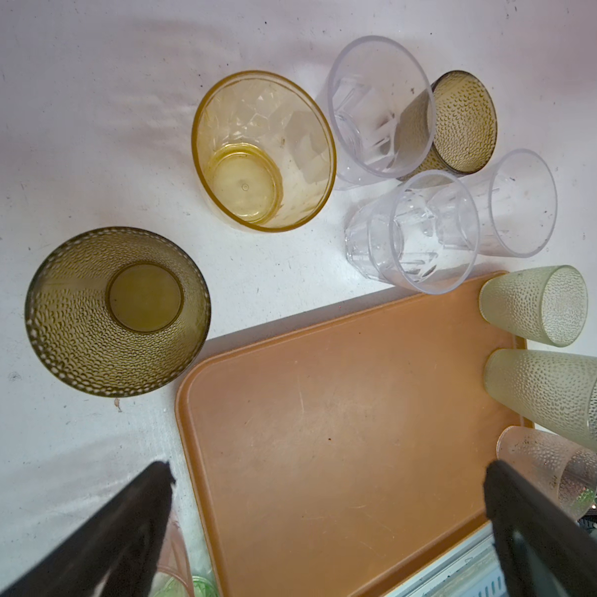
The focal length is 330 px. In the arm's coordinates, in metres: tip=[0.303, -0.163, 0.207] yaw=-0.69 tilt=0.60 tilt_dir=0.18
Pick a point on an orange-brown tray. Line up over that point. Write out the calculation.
Orange-brown tray: at (343, 424)
Where the gripper would land: (228, 356)
Error right in the image ≈ 0.104 m
Error up in the image ≈ -0.068 m
Image right, in the arm's axes = (cos(yaw), sin(yaw)) = (cos(-0.69), sin(-0.69)) = (0.771, -0.637)
Image up, in the arm's axes = (-sin(yaw), cos(yaw)) = (0.637, 0.771)
Move = error right · image right + error up · image up = 0.104 · (0.771, -0.637) + (-0.068) · (0.637, 0.771) = (0.037, -0.119) m
Goal = tip + move = (0.303, -0.163) + (0.037, -0.119) = (0.340, -0.282) m
Length of the move = √(0.037² + (-0.119)²) = 0.125 m
Lined up before moving (within 0.02 m)? 0.125 ≥ 0.02, so no
